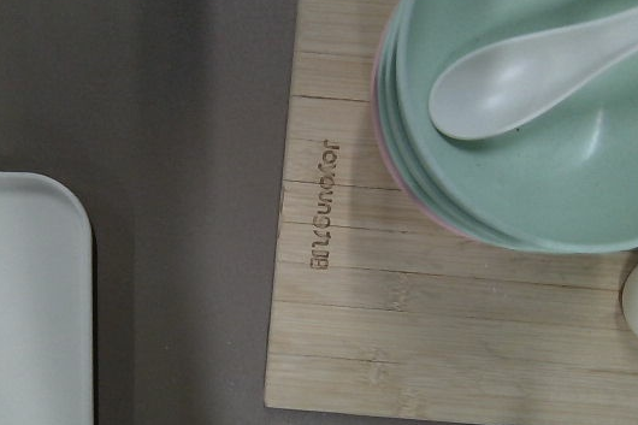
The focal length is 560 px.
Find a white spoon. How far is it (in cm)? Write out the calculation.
Position in the image: (515, 81)
Edge pixels: (530, 34), (554, 106)
Size in the image = sqrt((554 - 530)^2 + (106 - 34)^2) = 76 px
Physical size ≈ 3.1 cm
Depth = focal length * physical size / size in the image = 560 * 3.1 / 76 = 22.8 cm
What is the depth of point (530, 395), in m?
0.320
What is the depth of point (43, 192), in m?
0.319
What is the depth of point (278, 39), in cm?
30.7
